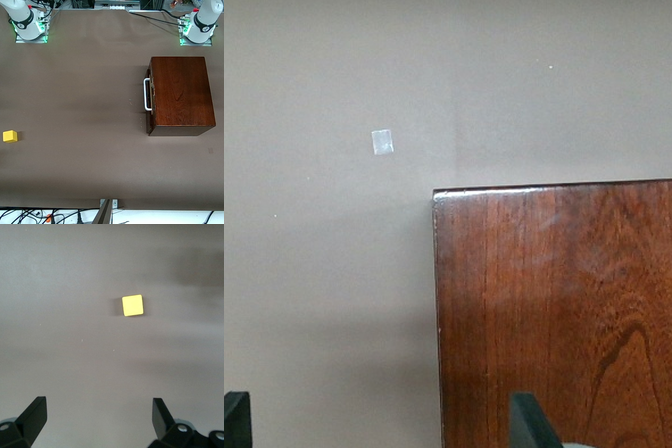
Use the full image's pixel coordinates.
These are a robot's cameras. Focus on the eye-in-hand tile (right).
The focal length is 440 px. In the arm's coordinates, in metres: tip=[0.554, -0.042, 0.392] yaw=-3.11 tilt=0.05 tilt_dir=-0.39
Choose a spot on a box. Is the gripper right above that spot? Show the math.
Box: at (599, 336)
Going straight down, the gripper lands at: (416, 265)
Gap right in the picture ≈ 0.150 m
Gap up in the picture ≈ -0.031 m
Picture right, in the arm's axes = (cos(yaw), sin(yaw)) = (cos(-3.11), sin(-3.11)) = (-1.000, -0.032)
Picture up, in the arm's axes = (-sin(yaw), cos(yaw)) = (0.032, -1.000)
Move = gap right × picture right + gap up × picture up = 0.150 × (-1.000, -0.032) + (-0.031) × (0.032, -1.000) = (-0.151, 0.026) m
Target = tip + move = (0.554, -0.042) + (-0.151, 0.026) = (0.403, -0.016) m
Length of the move = √((-0.151)² + 0.026²) = 0.153 m
Lined up (within 0.02 m)? 0.153 ≥ 0.02, so no
